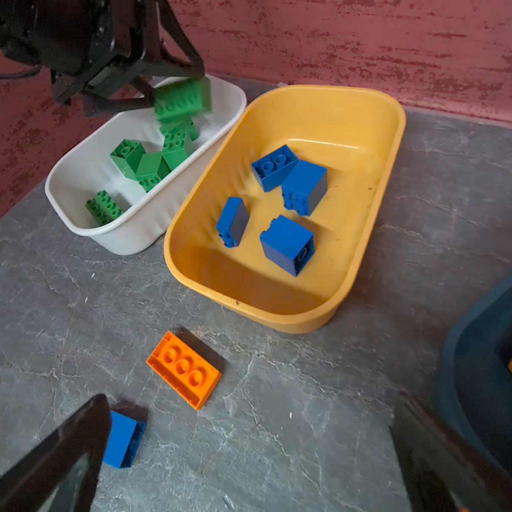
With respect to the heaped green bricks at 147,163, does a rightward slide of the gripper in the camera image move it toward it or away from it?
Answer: away from it
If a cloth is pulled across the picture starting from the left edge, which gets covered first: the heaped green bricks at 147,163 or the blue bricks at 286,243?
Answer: the heaped green bricks
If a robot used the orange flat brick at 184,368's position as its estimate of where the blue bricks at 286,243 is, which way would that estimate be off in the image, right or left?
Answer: left
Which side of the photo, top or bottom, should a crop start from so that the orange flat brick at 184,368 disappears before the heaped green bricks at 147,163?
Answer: bottom
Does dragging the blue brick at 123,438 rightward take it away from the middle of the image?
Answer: no
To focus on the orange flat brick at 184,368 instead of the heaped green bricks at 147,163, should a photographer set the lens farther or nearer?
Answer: nearer
